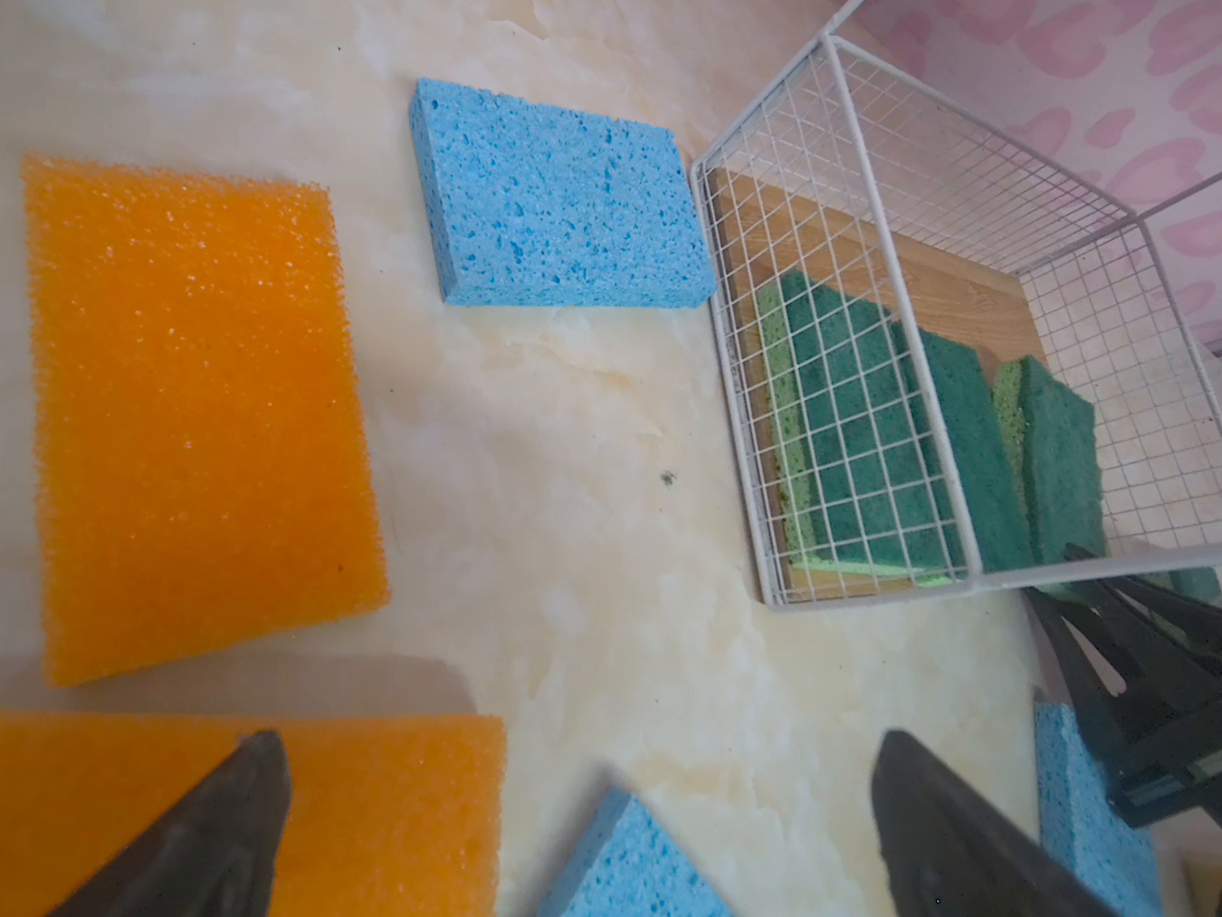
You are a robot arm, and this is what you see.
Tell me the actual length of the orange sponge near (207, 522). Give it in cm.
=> At its longest, the orange sponge near (207, 522) measures roughly 11.2 centimetres.
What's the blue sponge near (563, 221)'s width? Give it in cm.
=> To fit around the blue sponge near (563, 221), the fingers should spread 7.9 centimetres.
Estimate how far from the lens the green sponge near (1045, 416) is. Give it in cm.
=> The green sponge near (1045, 416) appears at a camera distance of 33.9 centimetres.
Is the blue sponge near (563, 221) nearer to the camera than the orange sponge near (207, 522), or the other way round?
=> In this photo, of the orange sponge near (207, 522) and the blue sponge near (563, 221), the one closer to the camera is the orange sponge.
